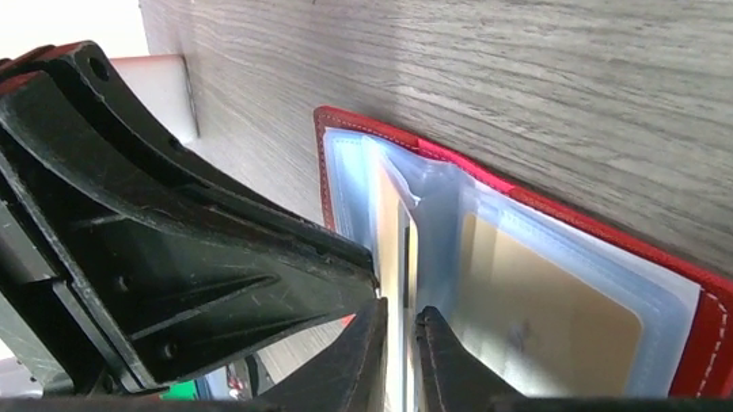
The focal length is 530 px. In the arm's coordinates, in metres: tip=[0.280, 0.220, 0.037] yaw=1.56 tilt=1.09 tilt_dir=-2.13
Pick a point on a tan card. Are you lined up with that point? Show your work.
Tan card: at (550, 334)
Spot straight below the gripper: (459, 295)
Offset right in the image ≈ 0.036 m
Offset up in the image ≈ 0.006 m, ignoring height (the point only appears below the landing spot because of the viewpoint)
Image right, in the arm's axes = (cos(yaw), sin(yaw)) = (cos(1.56), sin(1.56)) = (0.011, 1.000)
Image up, in the arm's axes = (-sin(yaw), cos(yaw)) = (-1.000, 0.011)
Move = offset right × image right + offset up × image up = 0.036 × (0.011, 1.000) + 0.006 × (-1.000, 0.011) = (-0.006, 0.036) m
Goal = tip + move = (0.280, 0.220) + (-0.006, 0.036) = (0.274, 0.256) m
Distance to move = √((-0.006)² + 0.036²) = 0.036 m
Lined up (within 0.02 m)? 0.036 ≥ 0.02, so no
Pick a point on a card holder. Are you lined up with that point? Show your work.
Card holder: at (720, 334)
Spot straight below the gripper: (459, 295)
Offset right in the image ≈ 0.074 m
Offset up in the image ≈ 0.025 m, ignoring height (the point only appears below the landing spot because of the viewpoint)
Image right, in the arm's axes = (cos(yaw), sin(yaw)) = (cos(1.56), sin(1.56)) = (0.011, 1.000)
Image up, in the arm's axes = (-sin(yaw), cos(yaw)) = (-1.000, 0.011)
Move = offset right × image right + offset up × image up = 0.074 × (0.011, 1.000) + 0.025 × (-1.000, 0.011) = (-0.024, 0.074) m
Goal = tip + move = (0.280, 0.220) + (-0.024, 0.074) = (0.256, 0.294) m
Distance to move = √((-0.024)² + 0.074²) = 0.078 m
Lined up (within 0.02 m)? 0.078 ≥ 0.02, so no
